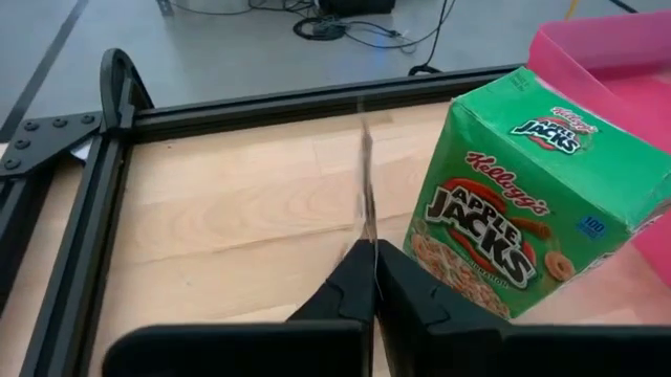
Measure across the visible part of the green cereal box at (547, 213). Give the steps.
Physical size ≈ 7.3 cm
Opposite edges: (436, 147), (613, 253)
Apparent size = √((613 - 436)² + (253 - 147)²) = 206 px
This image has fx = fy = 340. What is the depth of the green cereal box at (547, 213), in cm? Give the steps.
Distance = focal length · physical size / apparent size = 340 · 7.3 / 206 = 12.0 cm
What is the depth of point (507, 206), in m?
0.131
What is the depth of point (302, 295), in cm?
19.8
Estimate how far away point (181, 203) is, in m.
0.236
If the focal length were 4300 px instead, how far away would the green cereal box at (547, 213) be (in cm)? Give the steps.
Distance = focal length · physical size / apparent size = 4300 · 7.3 / 206 = 152.4 cm
